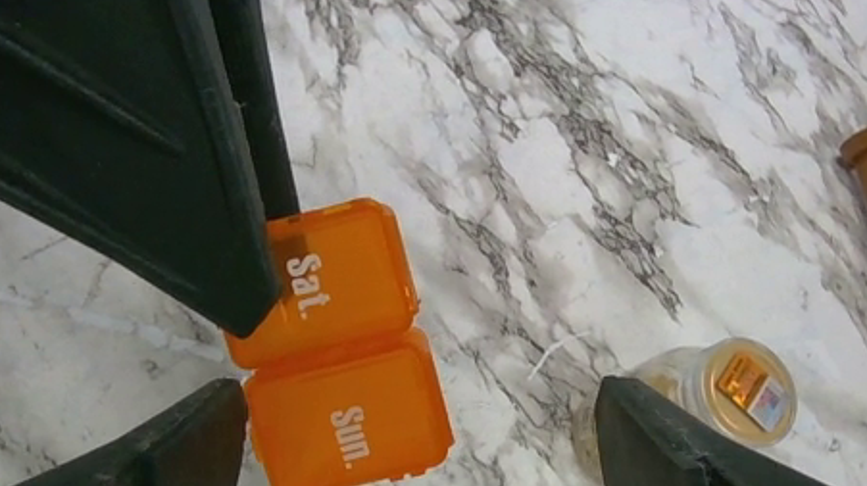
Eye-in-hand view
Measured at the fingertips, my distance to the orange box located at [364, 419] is 0.014 m.
